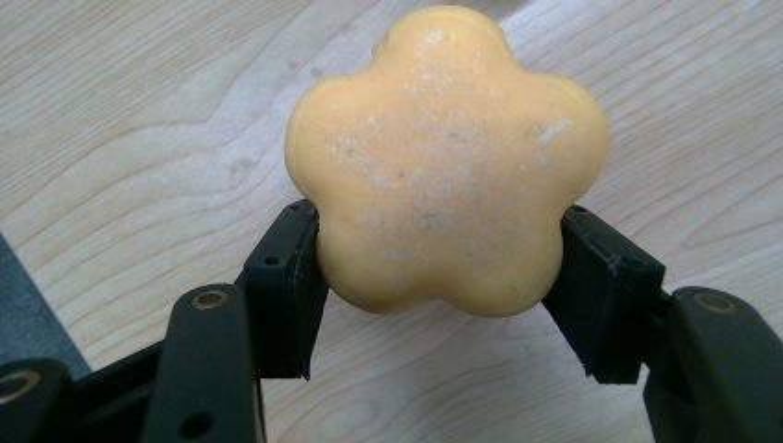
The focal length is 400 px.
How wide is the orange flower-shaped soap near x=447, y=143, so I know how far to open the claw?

Roughly 0.054 m

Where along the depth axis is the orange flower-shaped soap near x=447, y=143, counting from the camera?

Roughly 0.071 m

